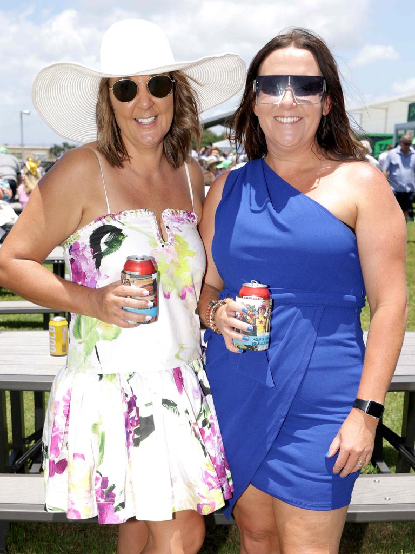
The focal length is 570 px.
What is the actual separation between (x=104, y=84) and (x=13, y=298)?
7074 millimetres

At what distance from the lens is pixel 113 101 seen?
80.1 inches

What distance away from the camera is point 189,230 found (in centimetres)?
207

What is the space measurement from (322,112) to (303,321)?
29.5 inches

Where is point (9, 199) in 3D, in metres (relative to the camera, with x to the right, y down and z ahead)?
(-3.88, -1.52, 11.16)

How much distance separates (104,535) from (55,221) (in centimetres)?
217

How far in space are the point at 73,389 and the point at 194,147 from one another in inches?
59.0

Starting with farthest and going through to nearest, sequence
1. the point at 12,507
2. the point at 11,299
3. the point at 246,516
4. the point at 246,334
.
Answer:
the point at 11,299 > the point at 12,507 > the point at 246,516 > the point at 246,334

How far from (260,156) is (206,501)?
1273 millimetres

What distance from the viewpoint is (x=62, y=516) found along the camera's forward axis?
2457mm

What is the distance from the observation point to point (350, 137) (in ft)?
6.70

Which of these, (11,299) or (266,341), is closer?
(266,341)

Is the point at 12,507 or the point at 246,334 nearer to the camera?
the point at 246,334

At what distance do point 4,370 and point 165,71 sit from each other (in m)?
1.83

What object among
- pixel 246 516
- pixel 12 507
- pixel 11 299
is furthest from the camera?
pixel 11 299

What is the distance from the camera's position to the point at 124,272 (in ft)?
5.57

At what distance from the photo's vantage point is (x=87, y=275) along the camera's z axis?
192cm

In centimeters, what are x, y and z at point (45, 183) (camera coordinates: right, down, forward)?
(-53, -31, 187)

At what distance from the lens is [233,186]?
6.75ft

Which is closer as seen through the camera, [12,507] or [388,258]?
[388,258]

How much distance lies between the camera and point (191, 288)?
2025 millimetres

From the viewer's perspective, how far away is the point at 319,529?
1.84m

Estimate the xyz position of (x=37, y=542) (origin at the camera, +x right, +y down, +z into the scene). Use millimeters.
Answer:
(-949, 1476, 3166)
